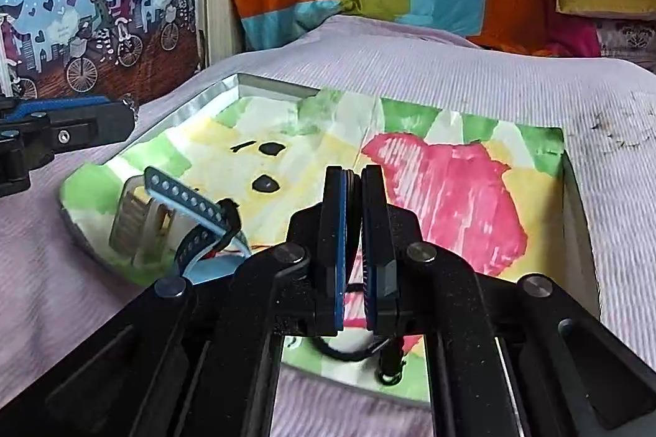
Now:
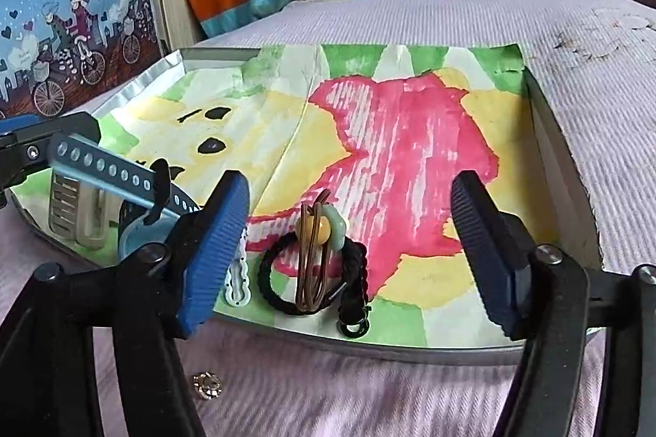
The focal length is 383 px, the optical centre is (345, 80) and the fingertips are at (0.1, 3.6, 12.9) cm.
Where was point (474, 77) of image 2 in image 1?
[517, 154]
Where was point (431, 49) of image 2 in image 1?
[482, 119]
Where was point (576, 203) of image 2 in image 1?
[588, 289]
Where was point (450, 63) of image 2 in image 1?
[498, 136]
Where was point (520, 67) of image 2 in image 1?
[559, 150]
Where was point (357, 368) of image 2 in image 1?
[388, 411]
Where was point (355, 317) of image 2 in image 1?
[391, 369]
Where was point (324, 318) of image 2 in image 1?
[365, 366]
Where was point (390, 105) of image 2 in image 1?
[438, 169]
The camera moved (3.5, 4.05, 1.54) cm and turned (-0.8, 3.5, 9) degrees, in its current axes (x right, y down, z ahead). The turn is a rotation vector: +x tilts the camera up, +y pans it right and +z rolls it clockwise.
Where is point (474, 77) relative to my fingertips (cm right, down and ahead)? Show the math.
Match in image 1: (517, 154)
Lens distortion: too large to triangulate
Depth: about 30.8 cm
Right of the camera: about 10.7 cm
Down from the camera: about -0.3 cm
Offset = (right, down, depth) - fingertips = (10.7, -0.3, 30.8) - (0.1, 3.6, 12.9) = (10.6, -3.9, 17.9) cm
Between the fingers? no
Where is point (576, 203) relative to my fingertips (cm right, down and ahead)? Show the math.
Match in image 1: (588, 289)
Lens distortion: too large to triangulate
Depth: about 17.4 cm
Right of the camera: about 12.6 cm
Down from the camera: about 6.7 cm
Offset = (right, down, depth) - fingertips = (12.6, 6.7, 17.4) - (0.1, 3.6, 12.9) = (12.5, 3.1, 4.5) cm
Between the fingers? no
